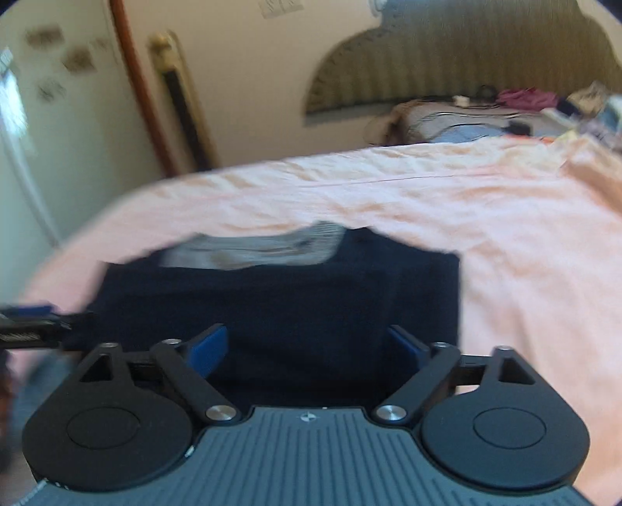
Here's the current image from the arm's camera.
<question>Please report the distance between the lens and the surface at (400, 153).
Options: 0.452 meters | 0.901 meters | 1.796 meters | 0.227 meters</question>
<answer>0.452 meters</answer>
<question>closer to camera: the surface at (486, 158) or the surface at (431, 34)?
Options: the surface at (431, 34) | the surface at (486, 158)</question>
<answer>the surface at (486, 158)</answer>
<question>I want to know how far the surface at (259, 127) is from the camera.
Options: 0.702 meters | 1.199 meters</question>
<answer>1.199 meters</answer>
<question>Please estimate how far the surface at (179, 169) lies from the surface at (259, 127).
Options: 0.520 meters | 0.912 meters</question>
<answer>0.520 meters</answer>
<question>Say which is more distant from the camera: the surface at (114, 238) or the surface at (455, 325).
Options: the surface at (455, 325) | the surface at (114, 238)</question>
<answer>the surface at (114, 238)</answer>
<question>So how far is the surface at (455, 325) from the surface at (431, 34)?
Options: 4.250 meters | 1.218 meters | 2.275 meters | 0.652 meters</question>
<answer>1.218 meters</answer>
